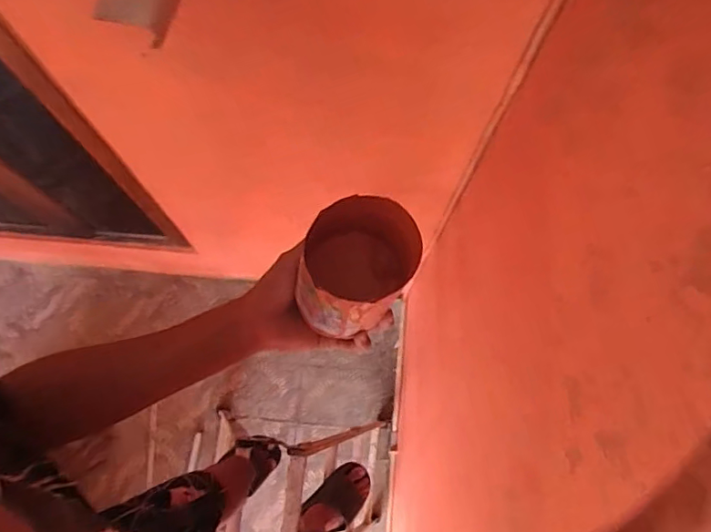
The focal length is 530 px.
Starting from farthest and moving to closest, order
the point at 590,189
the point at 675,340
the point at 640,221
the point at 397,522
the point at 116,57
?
the point at 397,522, the point at 116,57, the point at 590,189, the point at 640,221, the point at 675,340

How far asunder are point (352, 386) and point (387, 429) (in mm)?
243

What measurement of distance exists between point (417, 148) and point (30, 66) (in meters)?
0.856

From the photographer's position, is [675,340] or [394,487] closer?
[675,340]

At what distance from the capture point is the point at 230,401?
2.364 metres

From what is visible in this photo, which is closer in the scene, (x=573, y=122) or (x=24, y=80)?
(x=573, y=122)

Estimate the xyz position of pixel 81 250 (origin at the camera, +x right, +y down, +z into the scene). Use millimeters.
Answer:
(-1213, -67, 2340)

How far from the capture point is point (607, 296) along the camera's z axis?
577mm

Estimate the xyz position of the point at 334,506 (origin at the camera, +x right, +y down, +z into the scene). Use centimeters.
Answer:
(-5.4, 60.8, 133.3)

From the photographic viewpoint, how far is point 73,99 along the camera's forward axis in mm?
1172

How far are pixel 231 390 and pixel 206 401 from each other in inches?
4.53

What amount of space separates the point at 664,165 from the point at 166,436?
2.286 meters

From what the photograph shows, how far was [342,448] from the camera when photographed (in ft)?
6.342

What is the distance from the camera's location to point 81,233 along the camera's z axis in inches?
86.50

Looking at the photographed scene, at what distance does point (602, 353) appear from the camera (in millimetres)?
572

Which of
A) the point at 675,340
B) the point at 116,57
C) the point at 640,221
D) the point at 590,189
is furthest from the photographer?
the point at 116,57

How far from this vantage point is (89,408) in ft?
1.590

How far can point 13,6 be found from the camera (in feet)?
3.016

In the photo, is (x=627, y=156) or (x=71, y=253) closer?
(x=627, y=156)

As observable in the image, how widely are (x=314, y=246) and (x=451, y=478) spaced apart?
192.2 cm

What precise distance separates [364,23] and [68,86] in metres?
0.656

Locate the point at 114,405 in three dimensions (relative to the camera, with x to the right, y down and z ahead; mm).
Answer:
(-224, 130, 490)

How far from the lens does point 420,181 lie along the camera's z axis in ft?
4.649
